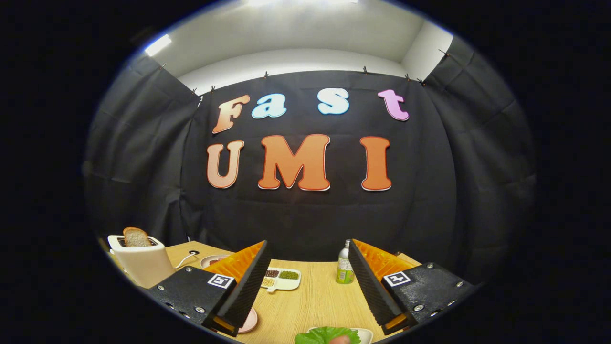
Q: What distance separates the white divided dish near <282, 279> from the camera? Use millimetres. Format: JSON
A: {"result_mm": 418}
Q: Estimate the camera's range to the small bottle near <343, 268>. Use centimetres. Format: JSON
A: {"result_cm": 39.7}
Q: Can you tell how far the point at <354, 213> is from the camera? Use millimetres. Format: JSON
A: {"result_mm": 704}
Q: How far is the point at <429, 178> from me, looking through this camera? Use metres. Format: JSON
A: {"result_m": 0.682}
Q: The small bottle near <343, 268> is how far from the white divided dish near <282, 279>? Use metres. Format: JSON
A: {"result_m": 0.209}
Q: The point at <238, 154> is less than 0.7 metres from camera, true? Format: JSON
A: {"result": false}
